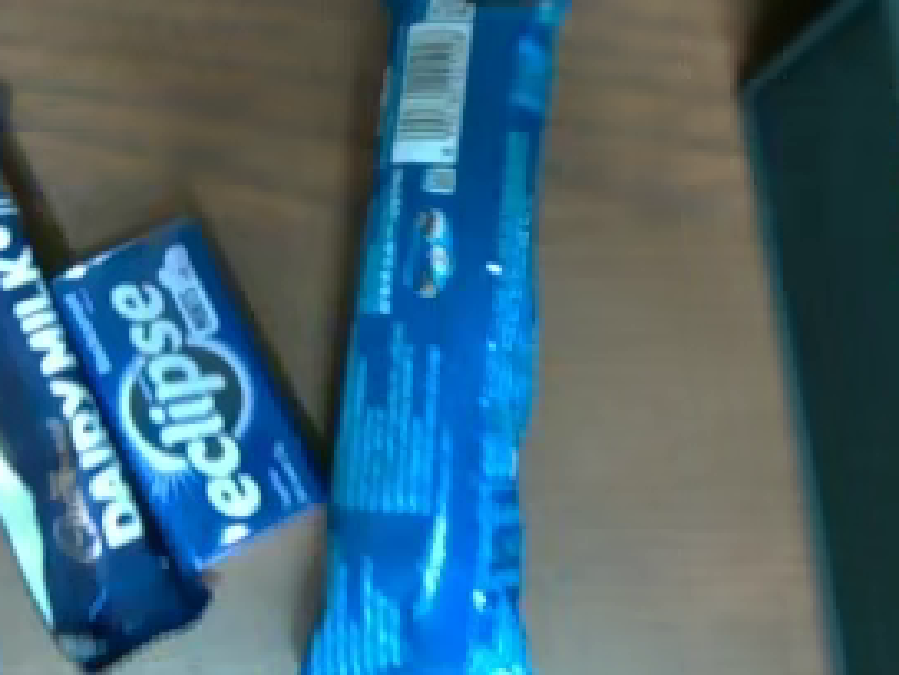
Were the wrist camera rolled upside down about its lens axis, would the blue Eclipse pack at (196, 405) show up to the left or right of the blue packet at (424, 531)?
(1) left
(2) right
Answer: 2
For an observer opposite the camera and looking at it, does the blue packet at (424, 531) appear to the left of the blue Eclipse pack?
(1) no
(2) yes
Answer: 2
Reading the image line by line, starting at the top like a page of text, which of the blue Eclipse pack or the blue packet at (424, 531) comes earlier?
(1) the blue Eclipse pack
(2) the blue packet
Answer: 1
